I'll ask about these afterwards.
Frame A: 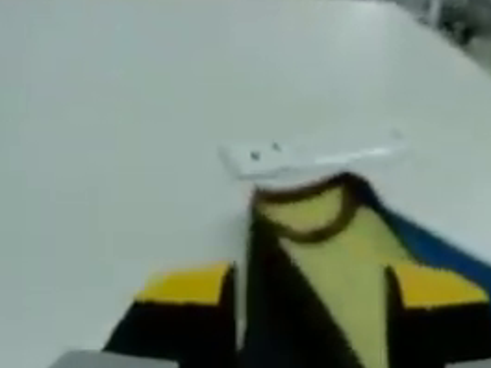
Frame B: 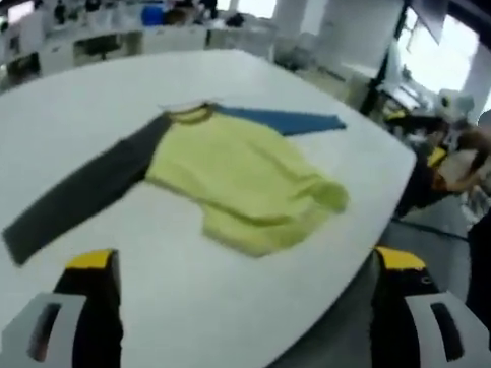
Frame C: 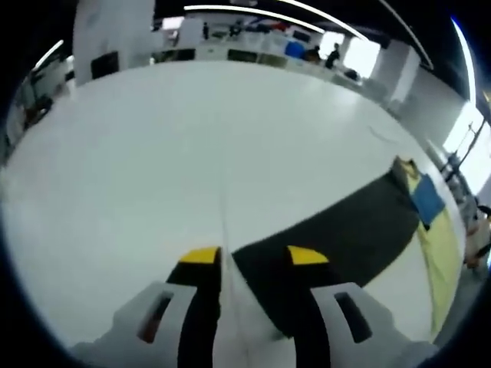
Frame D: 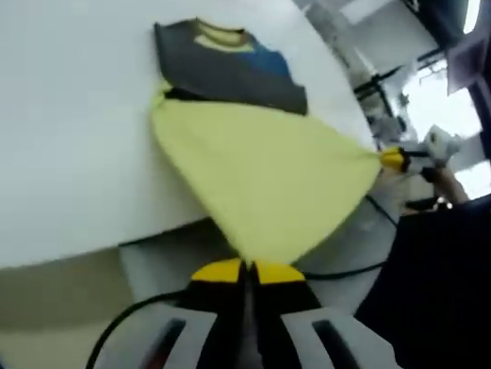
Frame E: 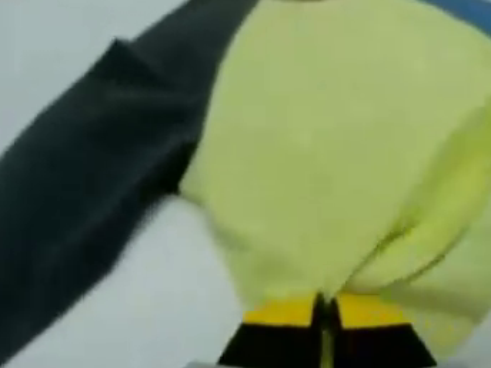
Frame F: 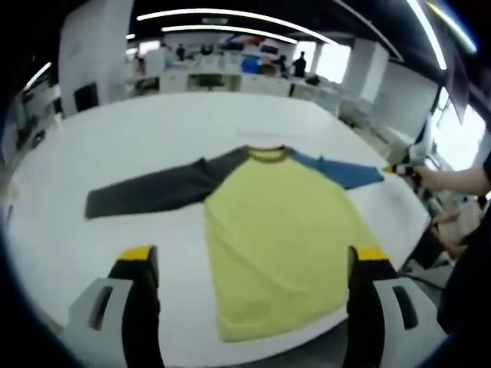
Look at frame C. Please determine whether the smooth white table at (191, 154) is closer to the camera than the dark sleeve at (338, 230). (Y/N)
N
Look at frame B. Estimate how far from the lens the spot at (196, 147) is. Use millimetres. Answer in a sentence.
As far as I can tell, the spot at (196, 147) is 431 millimeters from the camera.
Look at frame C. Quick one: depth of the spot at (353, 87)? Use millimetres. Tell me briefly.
The spot at (353, 87) is at a depth of 1893 millimeters.
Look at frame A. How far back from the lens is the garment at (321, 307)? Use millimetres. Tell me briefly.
The scene depth at the garment at (321, 307) is 309 millimeters.
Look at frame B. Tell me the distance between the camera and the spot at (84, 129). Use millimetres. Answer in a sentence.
Measured from the camera, the spot at (84, 129) is 399 millimeters away.
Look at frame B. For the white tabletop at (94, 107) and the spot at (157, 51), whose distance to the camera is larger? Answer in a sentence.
Of the white tabletop at (94, 107) and the spot at (157, 51), the more distant from the viewpoint is the spot at (157, 51).
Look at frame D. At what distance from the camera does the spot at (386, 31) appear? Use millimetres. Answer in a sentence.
Looking through the camera, the spot at (386, 31) is about 2792 millimeters away.
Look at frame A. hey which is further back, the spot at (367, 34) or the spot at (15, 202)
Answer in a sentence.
Of the spot at (367, 34) and the spot at (15, 202), the one sitting further away is the spot at (367, 34).
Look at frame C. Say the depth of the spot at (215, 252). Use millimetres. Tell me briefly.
The depth of the spot at (215, 252) is 100 millimeters.
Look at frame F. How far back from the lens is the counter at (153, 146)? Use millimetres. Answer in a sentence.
As far as I can tell, the counter at (153, 146) is 418 millimeters from the camera.
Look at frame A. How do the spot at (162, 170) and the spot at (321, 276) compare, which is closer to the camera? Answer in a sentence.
Of the spot at (162, 170) and the spot at (321, 276), the camera is closer to the spot at (321, 276).
